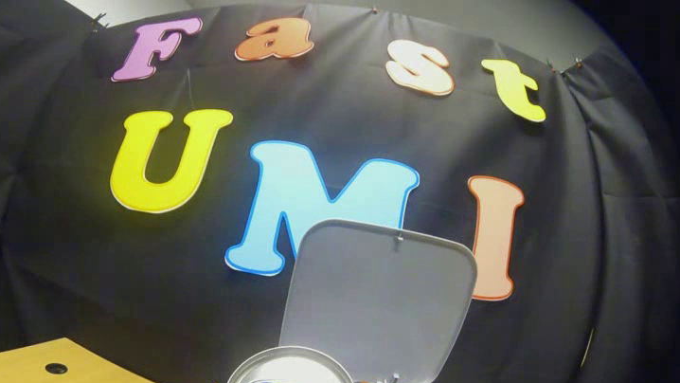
(1) Give the depth of point (222, 125) relative to the camera.
Solution: 635 mm
(2) How far is point (449, 272) from me, looking through this camera?
Solution: 280 mm
(3) Checking: how far is point (514, 232) from my camera right now?
Solution: 593 mm
